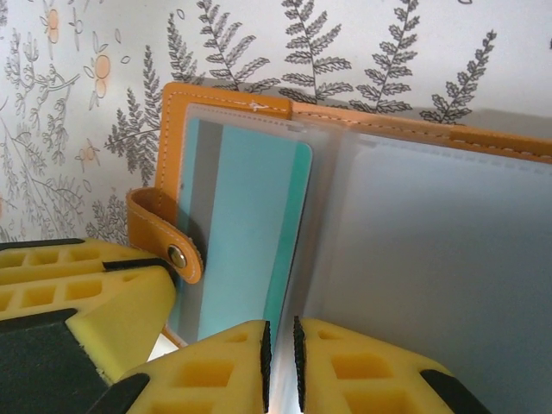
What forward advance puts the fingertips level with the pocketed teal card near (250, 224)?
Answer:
approx. 1.9 centimeters
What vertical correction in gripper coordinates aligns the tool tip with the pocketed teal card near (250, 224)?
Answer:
up: 2.5 centimeters
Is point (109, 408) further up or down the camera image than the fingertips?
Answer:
down
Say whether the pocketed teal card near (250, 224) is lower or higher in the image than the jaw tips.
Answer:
higher
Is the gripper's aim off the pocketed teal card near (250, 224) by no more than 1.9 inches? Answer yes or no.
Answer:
yes
